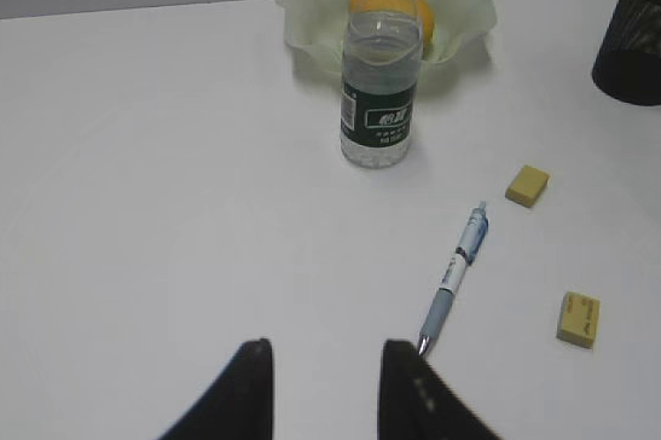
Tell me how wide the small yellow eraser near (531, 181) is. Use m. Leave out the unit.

0.02

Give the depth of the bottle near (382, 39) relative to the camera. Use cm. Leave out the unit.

42

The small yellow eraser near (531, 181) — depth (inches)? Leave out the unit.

19

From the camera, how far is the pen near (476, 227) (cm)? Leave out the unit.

45

